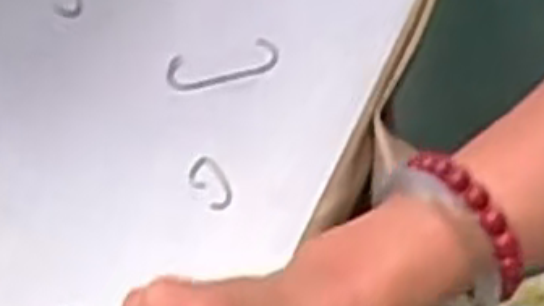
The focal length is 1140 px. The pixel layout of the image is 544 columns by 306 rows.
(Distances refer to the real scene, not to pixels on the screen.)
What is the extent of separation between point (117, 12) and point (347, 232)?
0.161 m

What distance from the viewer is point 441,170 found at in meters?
0.425

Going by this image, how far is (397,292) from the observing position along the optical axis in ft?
1.350

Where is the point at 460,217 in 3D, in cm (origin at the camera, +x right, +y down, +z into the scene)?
(6.8, 2.3, 41.4)

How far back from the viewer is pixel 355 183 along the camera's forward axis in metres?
0.492

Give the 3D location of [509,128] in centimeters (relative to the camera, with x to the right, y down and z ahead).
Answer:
(9.0, -0.9, 43.7)

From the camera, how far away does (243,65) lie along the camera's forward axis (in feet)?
1.649

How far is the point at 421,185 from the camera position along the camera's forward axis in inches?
16.70

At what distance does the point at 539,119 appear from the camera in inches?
16.92

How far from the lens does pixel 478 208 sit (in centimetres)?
41.6

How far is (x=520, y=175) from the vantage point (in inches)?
16.56

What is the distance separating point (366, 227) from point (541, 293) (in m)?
0.148

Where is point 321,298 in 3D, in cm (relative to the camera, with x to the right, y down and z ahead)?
(1.7, 5.1, 40.3)

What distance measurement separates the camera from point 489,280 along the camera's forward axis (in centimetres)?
42.2
